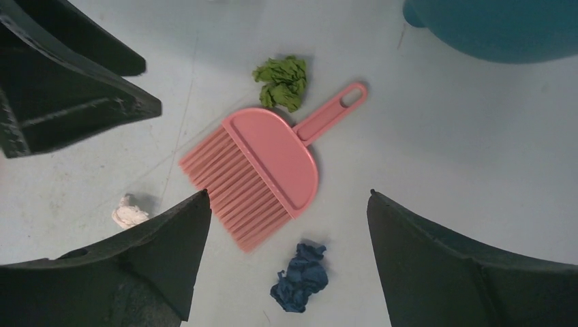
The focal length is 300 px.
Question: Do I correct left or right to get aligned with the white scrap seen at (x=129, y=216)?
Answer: left

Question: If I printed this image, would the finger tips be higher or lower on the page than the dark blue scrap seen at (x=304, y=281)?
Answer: higher

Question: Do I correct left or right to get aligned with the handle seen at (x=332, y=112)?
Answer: right

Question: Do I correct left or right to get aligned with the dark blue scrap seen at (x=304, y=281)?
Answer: right

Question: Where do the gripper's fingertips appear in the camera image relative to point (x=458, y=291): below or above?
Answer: above

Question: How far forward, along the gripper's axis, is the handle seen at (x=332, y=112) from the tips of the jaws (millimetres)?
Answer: 139 millimetres

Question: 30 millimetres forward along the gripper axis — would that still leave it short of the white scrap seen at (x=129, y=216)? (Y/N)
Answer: Y

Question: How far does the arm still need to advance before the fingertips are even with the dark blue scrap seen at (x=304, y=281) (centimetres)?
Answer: 0.9 centimetres

